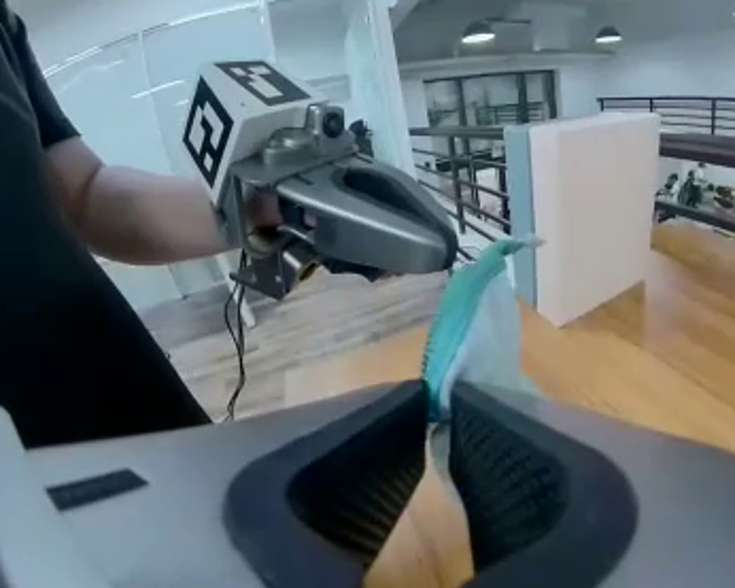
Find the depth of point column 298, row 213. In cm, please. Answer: Approximately 19.4 centimetres
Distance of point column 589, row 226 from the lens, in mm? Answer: Approximately 393 millimetres
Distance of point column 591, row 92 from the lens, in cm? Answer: Approximately 435.7 centimetres
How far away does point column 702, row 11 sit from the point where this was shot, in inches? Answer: Approximately 71.2 inches
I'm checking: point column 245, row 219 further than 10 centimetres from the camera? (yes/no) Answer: Yes
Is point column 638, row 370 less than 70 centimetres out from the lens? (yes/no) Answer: Yes
